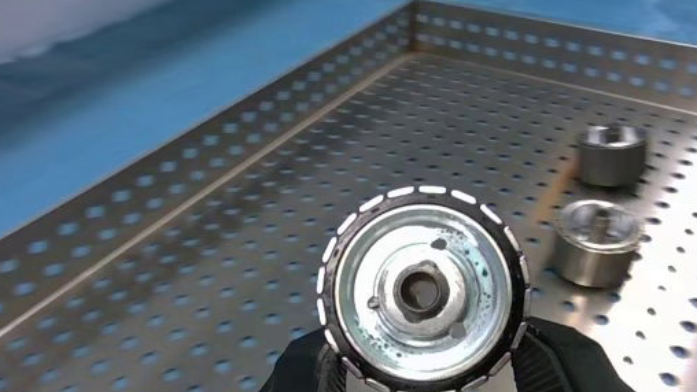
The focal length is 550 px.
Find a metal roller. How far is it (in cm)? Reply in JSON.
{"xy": [597, 232], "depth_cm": 24.8}
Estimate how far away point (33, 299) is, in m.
0.253
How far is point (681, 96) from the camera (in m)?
0.353
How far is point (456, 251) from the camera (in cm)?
9.2
